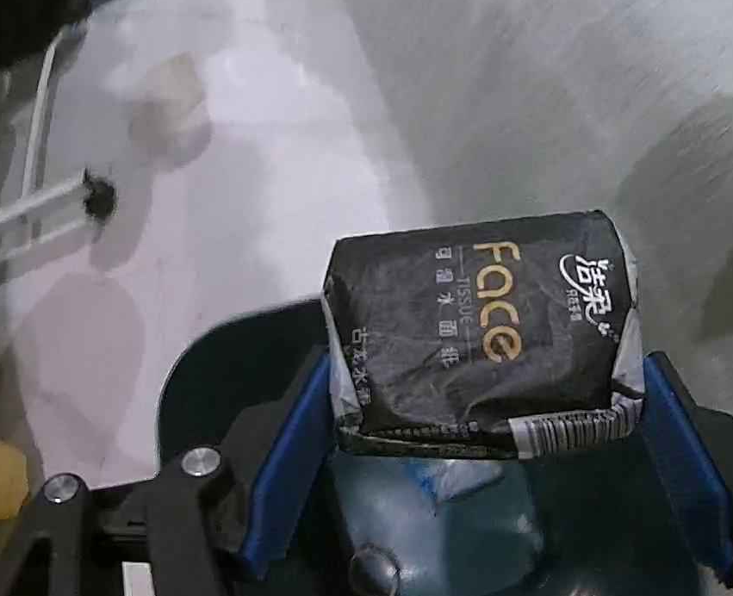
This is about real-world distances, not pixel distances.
How much is the distance from the spot at (533, 139) to the spot at (462, 524)? A rough figure will do.
=> Measured in 3D, the distance from the spot at (533, 139) to the spot at (462, 524) is 355 mm.
Could you work out the distance between the spot at (651, 58) and the spot at (522, 310)? A rough figure will do.
=> The distance separating the spot at (651, 58) and the spot at (522, 310) is roughly 110 mm.
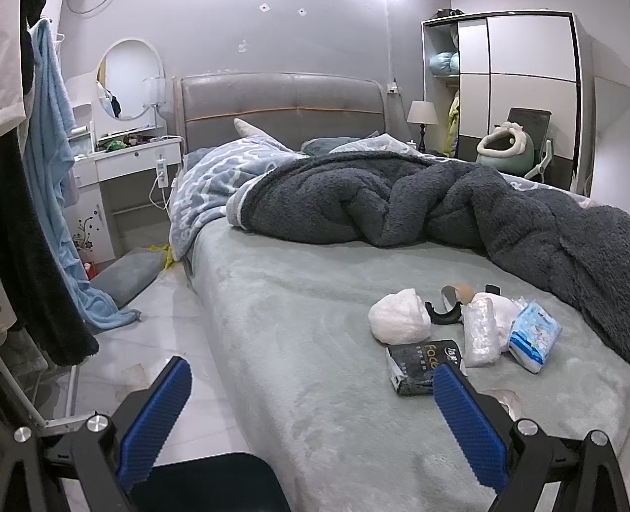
How much is the distance from the spot at (284, 140) to the spot at (568, 326)? A rough figure will do.
=> Measured in 3D, the distance from the spot at (284, 140) to the spot at (568, 326) is 1807 mm.
Could you work out the distance between the spot at (159, 190) and the spot at (335, 238)? A rough figure will do.
=> The distance separating the spot at (159, 190) and the spot at (335, 238) is roughly 1353 mm.
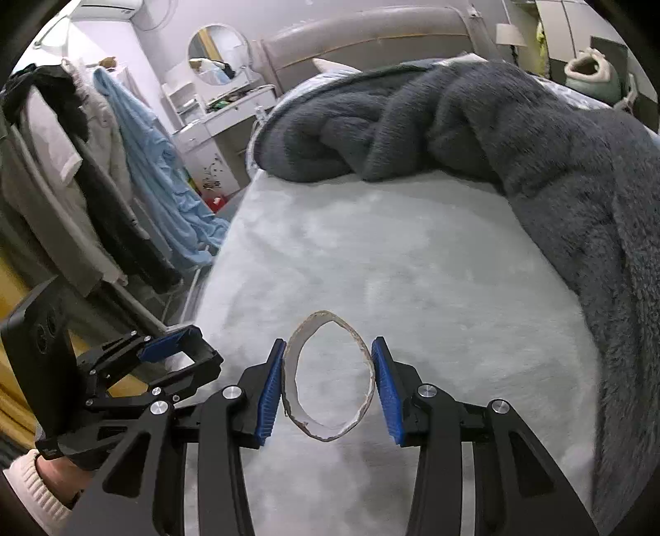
How much is the distance from the spot at (147, 229) to the spot at (159, 104)? A rough figure will do.
=> Measured in 3D, the distance from the spot at (147, 229) to the spot at (159, 104) is 1112 mm.
Could you work out the distance between the spot at (321, 258) and the spot at (172, 260)? A rough figure will do.
=> The distance separating the spot at (321, 258) and the spot at (172, 260) is roughly 1162 mm.
